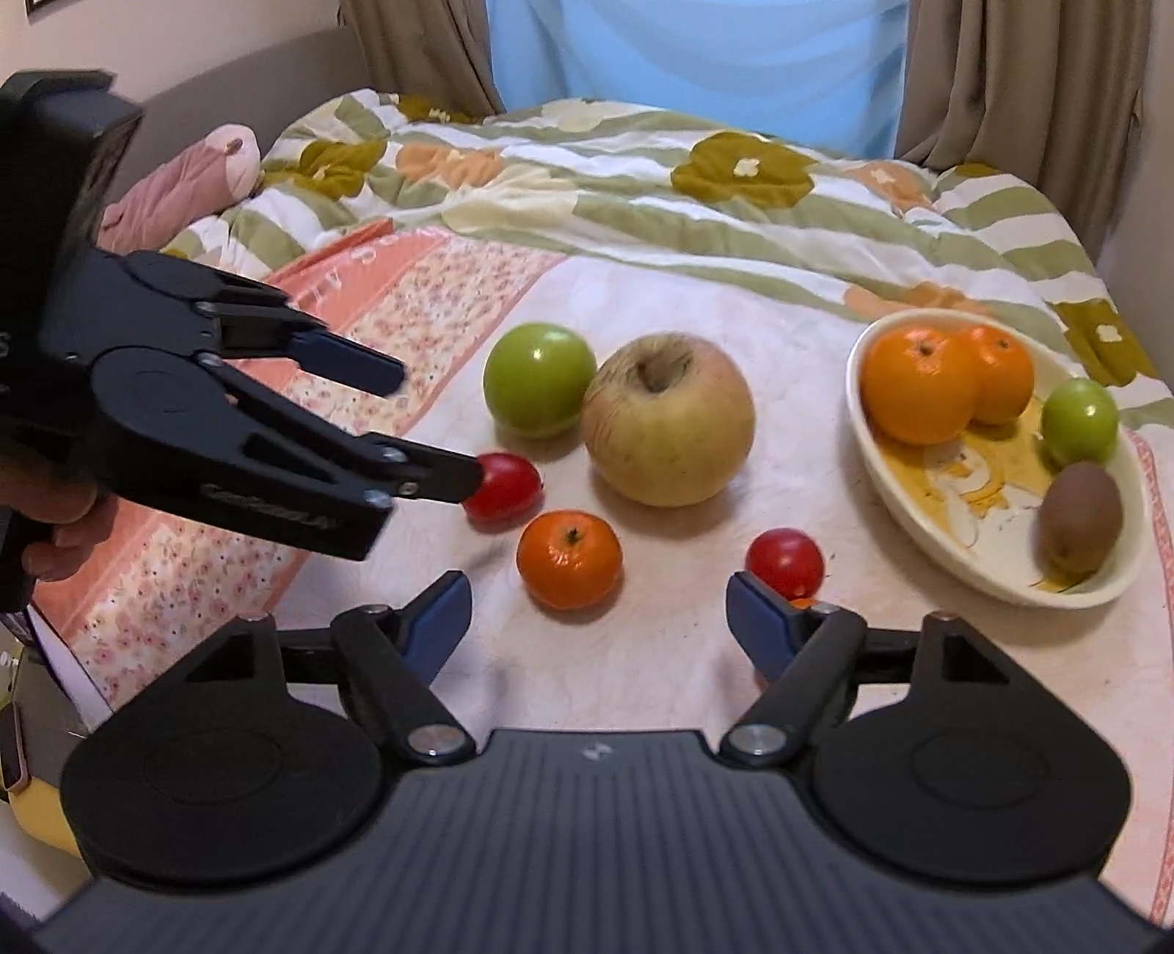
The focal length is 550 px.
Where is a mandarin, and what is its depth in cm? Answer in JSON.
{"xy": [569, 559], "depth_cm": 19.6}
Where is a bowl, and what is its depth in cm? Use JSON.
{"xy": [954, 547], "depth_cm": 17.7}
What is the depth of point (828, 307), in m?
0.623
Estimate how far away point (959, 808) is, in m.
0.038
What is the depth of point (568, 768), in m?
0.053
